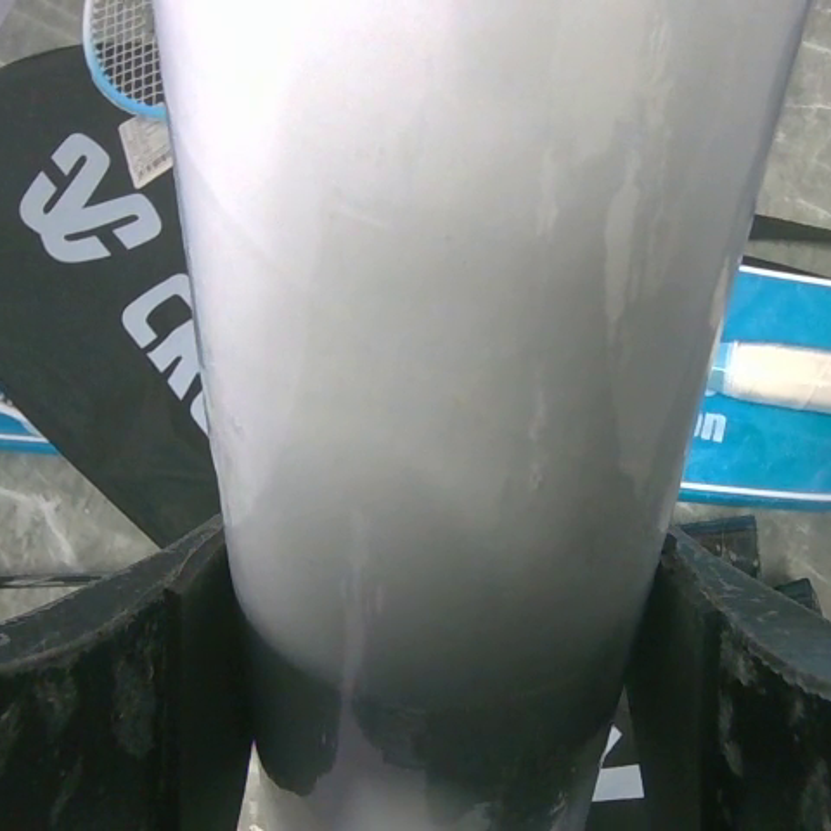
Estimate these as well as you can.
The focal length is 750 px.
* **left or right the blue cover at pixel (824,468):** right
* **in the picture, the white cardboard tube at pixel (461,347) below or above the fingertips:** above
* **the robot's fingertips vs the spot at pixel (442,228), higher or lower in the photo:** lower
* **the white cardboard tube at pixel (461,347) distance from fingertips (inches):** 3.3
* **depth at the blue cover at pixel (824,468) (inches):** 12.4
